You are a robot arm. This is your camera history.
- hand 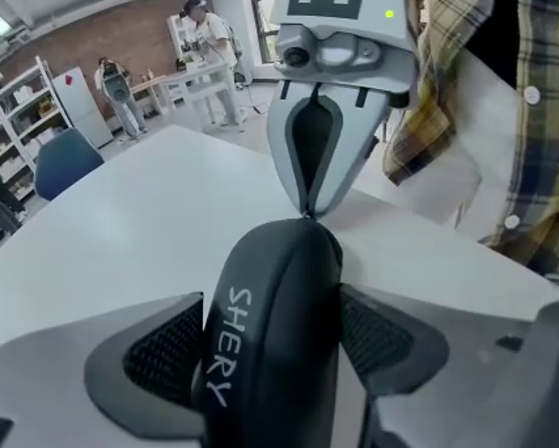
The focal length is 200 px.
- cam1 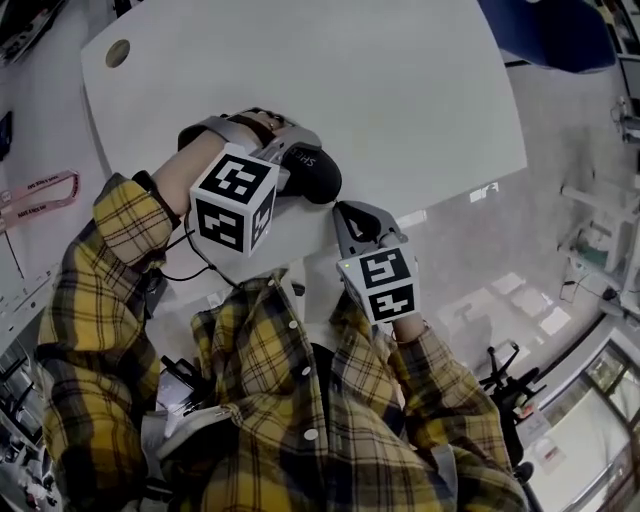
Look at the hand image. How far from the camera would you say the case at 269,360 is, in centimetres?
8.3cm.
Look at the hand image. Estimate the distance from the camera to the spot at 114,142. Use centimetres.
270.6cm.
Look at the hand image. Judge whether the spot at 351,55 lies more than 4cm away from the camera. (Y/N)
Y.
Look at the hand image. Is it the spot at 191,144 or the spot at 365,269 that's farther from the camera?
The spot at 191,144.
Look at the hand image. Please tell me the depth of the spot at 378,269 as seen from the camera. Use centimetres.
14.7cm.
